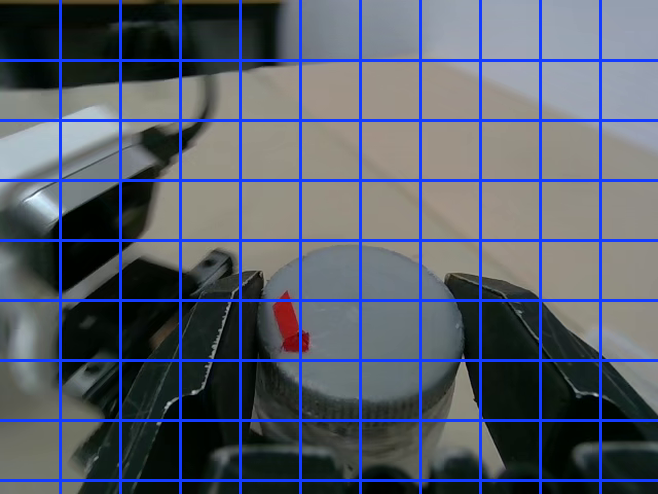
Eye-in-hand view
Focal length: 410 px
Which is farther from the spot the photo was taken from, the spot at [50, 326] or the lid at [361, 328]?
The spot at [50, 326] is further.

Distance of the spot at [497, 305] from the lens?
Close to 78mm.

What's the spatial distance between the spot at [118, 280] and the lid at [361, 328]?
~109mm

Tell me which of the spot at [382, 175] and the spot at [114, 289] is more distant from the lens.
The spot at [382, 175] is farther.

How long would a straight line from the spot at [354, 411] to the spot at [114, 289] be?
Approximately 112mm.

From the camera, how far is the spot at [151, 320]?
Around 145mm.

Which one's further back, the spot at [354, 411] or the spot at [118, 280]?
The spot at [118, 280] sits farther back.

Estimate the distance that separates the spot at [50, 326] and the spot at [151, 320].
The distance is about 31mm.

